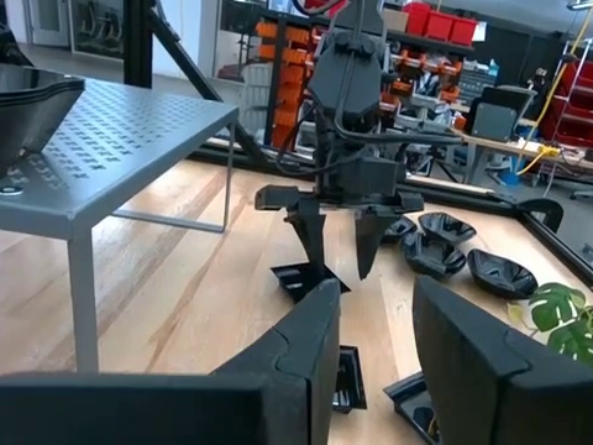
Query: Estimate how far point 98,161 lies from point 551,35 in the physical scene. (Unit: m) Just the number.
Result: 4.28
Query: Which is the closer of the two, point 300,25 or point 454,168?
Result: point 300,25
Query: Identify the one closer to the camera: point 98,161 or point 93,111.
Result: point 98,161
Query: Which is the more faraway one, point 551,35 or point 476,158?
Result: point 551,35
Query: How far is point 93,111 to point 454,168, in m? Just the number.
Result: 3.09
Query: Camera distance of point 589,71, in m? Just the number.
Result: 3.13
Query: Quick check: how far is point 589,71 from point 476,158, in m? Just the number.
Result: 1.63
